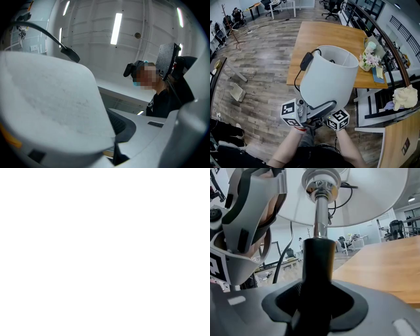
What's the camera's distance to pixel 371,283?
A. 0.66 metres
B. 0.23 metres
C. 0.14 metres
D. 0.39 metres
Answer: B. 0.23 metres
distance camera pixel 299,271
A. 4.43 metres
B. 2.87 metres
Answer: B. 2.87 metres
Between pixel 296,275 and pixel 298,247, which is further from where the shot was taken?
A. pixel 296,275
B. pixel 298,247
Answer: B. pixel 298,247
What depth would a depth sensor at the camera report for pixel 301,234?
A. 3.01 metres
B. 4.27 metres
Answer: B. 4.27 metres
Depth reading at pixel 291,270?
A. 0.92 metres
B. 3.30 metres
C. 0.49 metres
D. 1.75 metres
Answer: B. 3.30 metres
